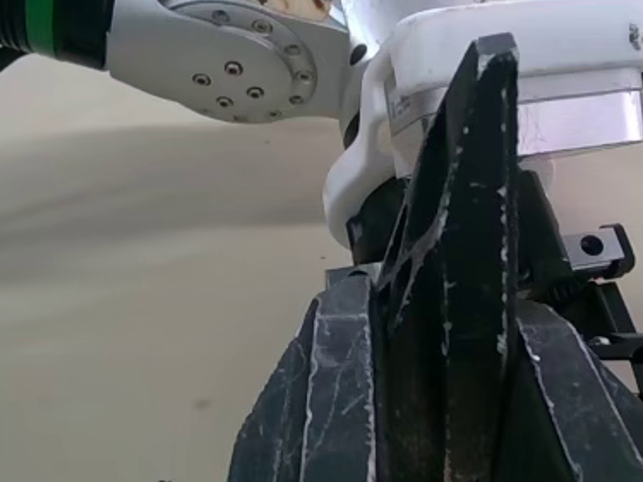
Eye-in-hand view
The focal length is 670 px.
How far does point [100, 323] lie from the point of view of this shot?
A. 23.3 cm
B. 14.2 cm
A
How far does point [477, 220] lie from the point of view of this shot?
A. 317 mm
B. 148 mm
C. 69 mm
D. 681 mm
C
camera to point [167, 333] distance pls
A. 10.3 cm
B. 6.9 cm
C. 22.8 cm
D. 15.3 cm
C
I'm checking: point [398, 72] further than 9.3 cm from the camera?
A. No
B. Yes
B
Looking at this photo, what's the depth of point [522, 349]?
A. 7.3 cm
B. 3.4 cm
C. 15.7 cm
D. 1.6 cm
A
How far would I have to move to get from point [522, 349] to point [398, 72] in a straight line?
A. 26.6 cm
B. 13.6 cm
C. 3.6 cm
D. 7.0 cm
D
